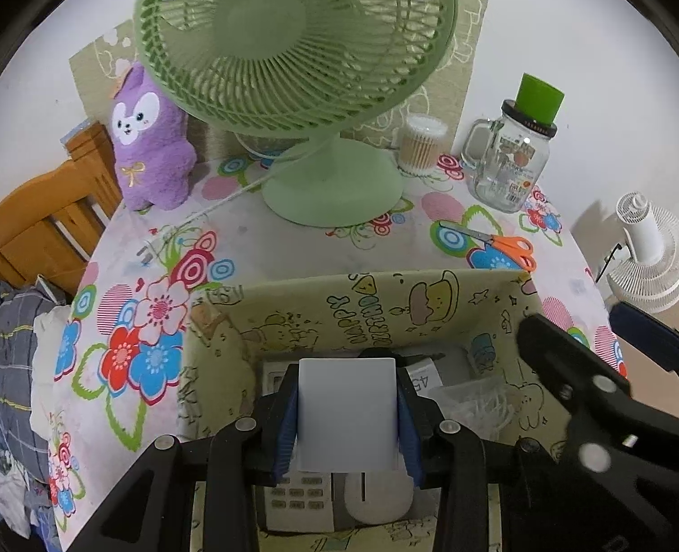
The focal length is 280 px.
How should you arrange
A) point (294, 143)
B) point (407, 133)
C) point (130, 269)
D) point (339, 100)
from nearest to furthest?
point (339, 100), point (130, 269), point (407, 133), point (294, 143)

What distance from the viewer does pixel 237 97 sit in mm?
148

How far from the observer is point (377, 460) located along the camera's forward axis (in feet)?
0.27

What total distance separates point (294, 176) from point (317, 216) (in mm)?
64

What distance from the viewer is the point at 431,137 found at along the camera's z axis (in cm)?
30.3

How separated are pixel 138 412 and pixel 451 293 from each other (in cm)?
26.9

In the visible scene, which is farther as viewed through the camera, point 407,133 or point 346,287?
point 407,133

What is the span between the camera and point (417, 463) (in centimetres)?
6.0

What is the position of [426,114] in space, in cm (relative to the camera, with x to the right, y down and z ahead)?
(12.9, -24.7, 35.2)

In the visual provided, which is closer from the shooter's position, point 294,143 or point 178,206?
point 178,206

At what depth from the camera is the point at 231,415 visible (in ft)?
0.44

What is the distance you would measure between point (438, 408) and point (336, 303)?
78mm

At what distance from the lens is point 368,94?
154 mm

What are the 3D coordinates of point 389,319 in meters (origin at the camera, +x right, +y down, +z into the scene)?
(0.030, 0.026, 0.163)

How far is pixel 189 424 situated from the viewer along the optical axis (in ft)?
0.32

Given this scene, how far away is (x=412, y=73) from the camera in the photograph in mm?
140

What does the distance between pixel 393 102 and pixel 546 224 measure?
305 millimetres

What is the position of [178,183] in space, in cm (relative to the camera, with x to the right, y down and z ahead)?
(-21.1, -12.6, 30.7)

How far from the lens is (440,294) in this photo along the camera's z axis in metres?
0.15

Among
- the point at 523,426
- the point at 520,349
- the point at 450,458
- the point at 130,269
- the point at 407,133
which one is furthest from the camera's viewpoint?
the point at 407,133

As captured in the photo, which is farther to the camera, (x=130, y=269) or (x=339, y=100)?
(x=130, y=269)

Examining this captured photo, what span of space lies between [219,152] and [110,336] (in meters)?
0.31

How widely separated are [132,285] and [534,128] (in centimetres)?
48.1
